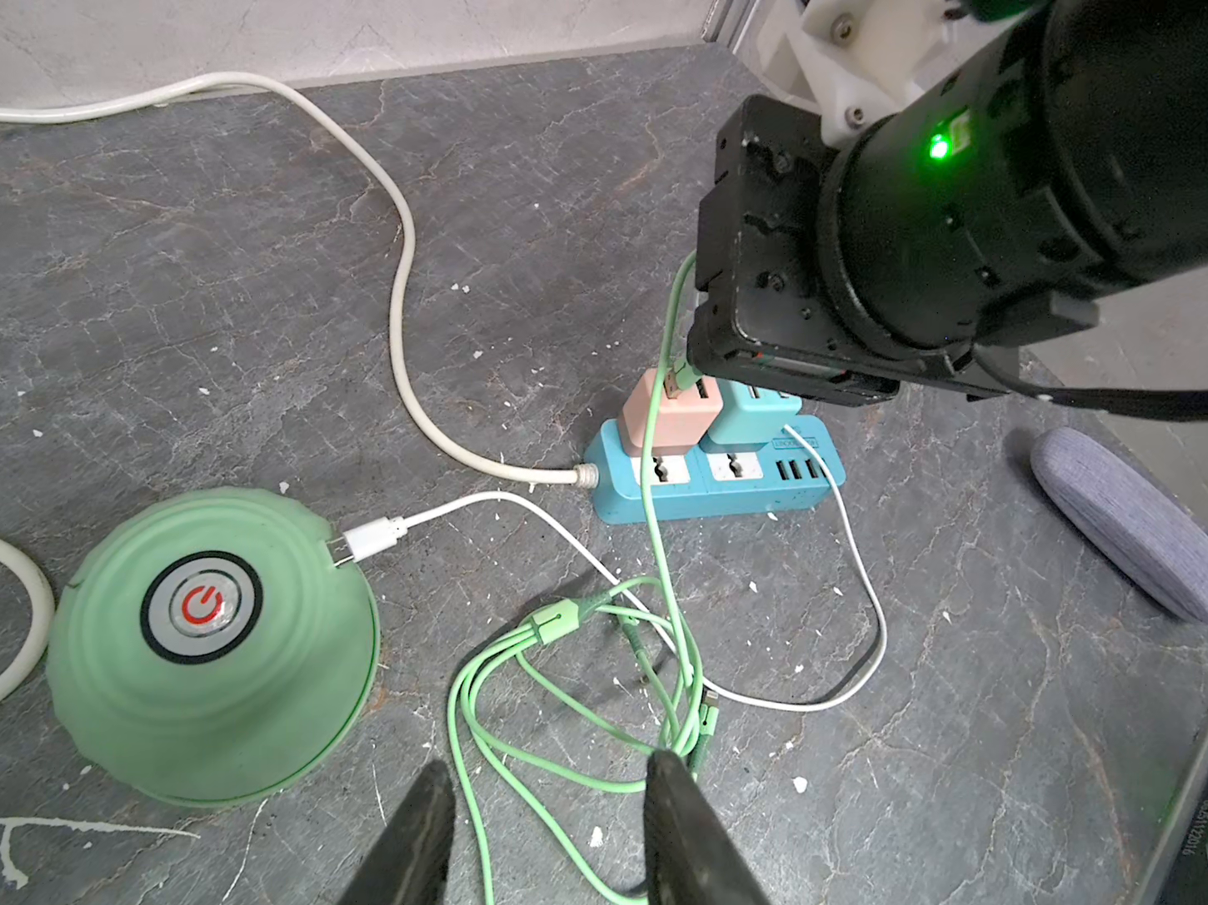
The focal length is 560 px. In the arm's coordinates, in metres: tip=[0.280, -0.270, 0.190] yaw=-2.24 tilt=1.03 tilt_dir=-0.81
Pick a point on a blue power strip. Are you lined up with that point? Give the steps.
Blue power strip: at (761, 480)
Spot straight below the gripper: (453, 822)
Error right in the picture ≈ 0.164 m
Error up in the picture ≈ 0.165 m
Picture right, in the arm's axes = (cos(yaw), sin(yaw)) = (cos(-2.24), sin(-2.24)) = (-0.620, -0.784)
Picture up, in the arm's axes = (-sin(yaw), cos(yaw)) = (0.784, -0.620)
Move = error right × picture right + error up × picture up = 0.164 × (-0.620, -0.784) + 0.165 × (0.784, -0.620) = (0.028, -0.231) m
Goal = tip + move = (0.280, -0.270) + (0.028, -0.231) = (0.308, -0.501) m
Length of the move = √(0.028² + (-0.231)²) = 0.233 m
Lined up (within 0.02 m)? 0.233 ≥ 0.02, so no
